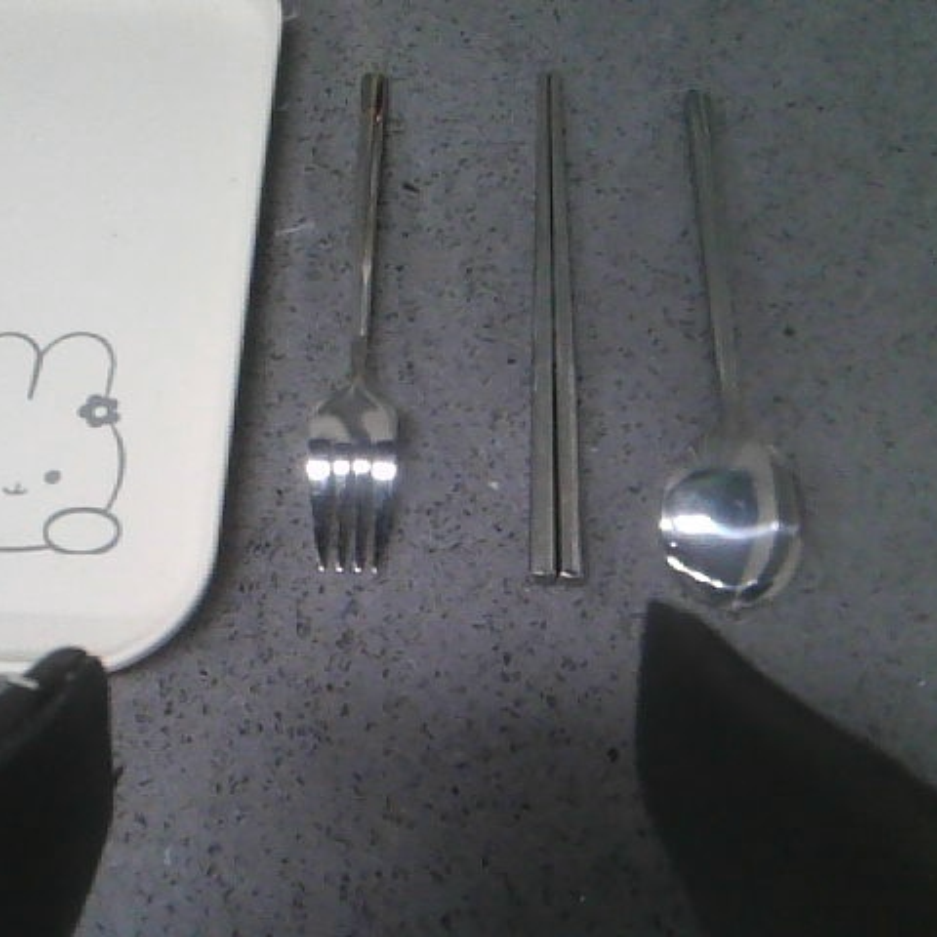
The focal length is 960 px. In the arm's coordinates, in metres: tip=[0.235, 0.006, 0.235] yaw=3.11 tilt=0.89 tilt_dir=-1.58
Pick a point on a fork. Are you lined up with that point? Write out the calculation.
Fork: at (352, 444)
Going straight down, the gripper lands at: (401, 853)
Offset right in the image ≈ -0.011 m
Offset up in the image ≈ 0.107 m
Image right, in the arm's axes = (cos(yaw), sin(yaw)) = (cos(3.11), sin(3.11)) = (-1.000, 0.032)
Image up, in the arm's axes = (-sin(yaw), cos(yaw)) = (-0.032, -1.000)
Move = offset right · image right + offset up · image up = -0.011 · (-1.000, 0.032) + 0.107 · (-0.032, -1.000) = (0.008, -0.107) m
Target = tip + move = (0.235, 0.006) + (0.008, -0.107) = (0.243, -0.101) m
Length of the move = √(0.008² + (-0.107)²) = 0.107 m
Lined up (within 0.02 m)? 0.107 ≥ 0.02, so no
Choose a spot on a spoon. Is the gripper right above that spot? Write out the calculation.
Spoon: at (729, 522)
Going straight down, the gripper lands at: (401, 853)
Offset right in the image ≈ 0.090 m
Offset up in the image ≈ 0.081 m
Image right, in the arm's axes = (cos(yaw), sin(yaw)) = (cos(3.11), sin(3.11)) = (-1.000, 0.032)
Image up, in the arm's axes = (-sin(yaw), cos(yaw)) = (-0.032, -1.000)
Move = offset right · image right + offset up · image up = 0.090 · (-1.000, 0.032) + 0.081 · (-0.032, -1.000) = (-0.093, -0.078) m
Target = tip + move = (0.235, 0.006) + (-0.093, -0.078) = (0.142, -0.072) m
Length of the move = √((-0.093)² + (-0.078)²) = 0.121 m
Lined up (within 0.02 m)? 0.121 ≥ 0.02, so no
